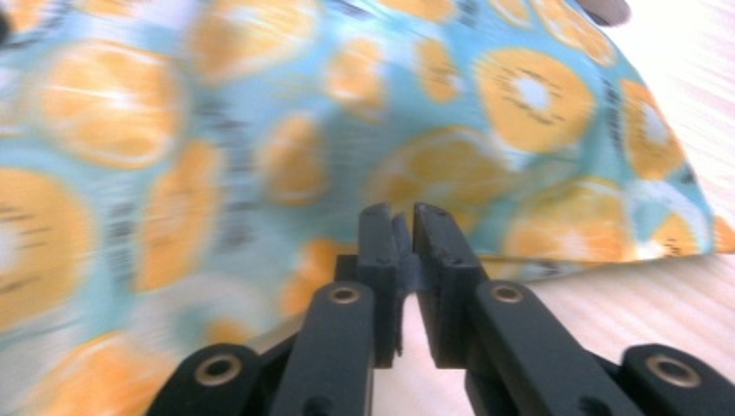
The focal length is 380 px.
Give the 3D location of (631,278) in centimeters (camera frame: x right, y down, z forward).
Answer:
(11.4, 3.0, 16.1)

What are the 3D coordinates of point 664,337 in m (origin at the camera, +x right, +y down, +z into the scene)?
(0.119, 0.052, 0.150)

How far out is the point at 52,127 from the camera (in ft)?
0.36

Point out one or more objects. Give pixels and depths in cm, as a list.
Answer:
- fabric [260,130]: 12.4 cm

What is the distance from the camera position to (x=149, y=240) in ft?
0.36

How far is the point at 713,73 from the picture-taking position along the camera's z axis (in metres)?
0.23

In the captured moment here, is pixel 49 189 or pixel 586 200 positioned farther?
pixel 586 200

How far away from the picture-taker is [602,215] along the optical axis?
0.16 m

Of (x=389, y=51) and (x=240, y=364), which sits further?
(x=389, y=51)

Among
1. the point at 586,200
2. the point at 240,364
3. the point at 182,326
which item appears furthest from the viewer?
the point at 586,200

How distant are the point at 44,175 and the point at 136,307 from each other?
0.05 metres

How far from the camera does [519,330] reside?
0.06 m

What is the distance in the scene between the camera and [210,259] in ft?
0.35

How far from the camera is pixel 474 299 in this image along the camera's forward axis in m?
0.07

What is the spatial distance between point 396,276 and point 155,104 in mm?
99

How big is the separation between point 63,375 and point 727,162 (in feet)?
0.95

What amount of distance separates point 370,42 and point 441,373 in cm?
12.2

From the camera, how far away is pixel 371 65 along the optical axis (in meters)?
0.13
